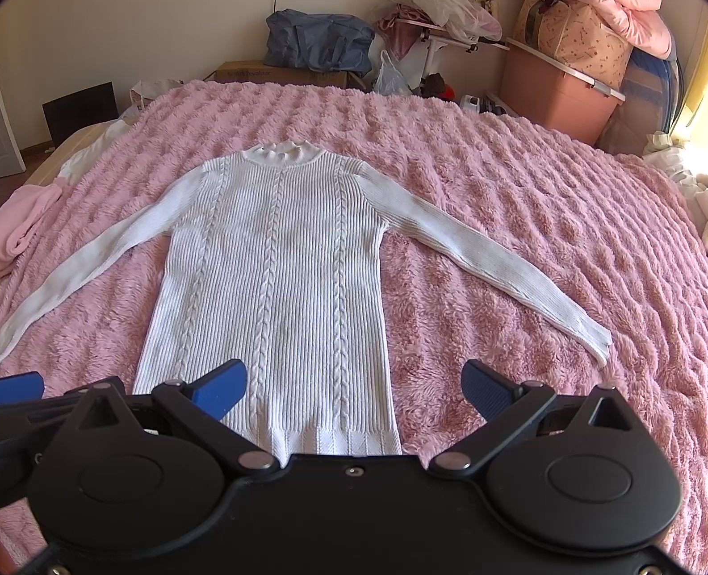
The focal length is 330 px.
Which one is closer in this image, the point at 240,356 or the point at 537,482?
the point at 537,482

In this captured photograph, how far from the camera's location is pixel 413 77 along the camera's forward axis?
4.997 feet

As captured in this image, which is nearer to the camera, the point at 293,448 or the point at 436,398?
the point at 293,448

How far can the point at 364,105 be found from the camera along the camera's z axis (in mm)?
859

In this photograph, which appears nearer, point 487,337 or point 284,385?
point 284,385

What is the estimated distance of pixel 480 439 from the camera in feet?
0.206

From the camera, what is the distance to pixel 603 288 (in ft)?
1.577

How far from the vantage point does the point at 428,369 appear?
37.9 centimetres

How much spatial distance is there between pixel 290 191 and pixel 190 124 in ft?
1.241

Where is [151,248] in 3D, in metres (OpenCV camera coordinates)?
(-0.313, -0.060, 0.444)

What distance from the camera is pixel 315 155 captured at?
0.614 meters

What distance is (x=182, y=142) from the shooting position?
0.612 m

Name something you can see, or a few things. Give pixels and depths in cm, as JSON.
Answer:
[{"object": "pink storage bin", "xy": [559, 96], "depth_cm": 102.7}]

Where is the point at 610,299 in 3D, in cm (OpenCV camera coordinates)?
(46.3, 2.3, 46.9)

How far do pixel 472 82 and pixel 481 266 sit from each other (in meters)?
1.561

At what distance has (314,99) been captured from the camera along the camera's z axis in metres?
0.838

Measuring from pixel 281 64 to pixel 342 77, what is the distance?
1.006 feet

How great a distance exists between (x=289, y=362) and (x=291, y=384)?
2.7 centimetres
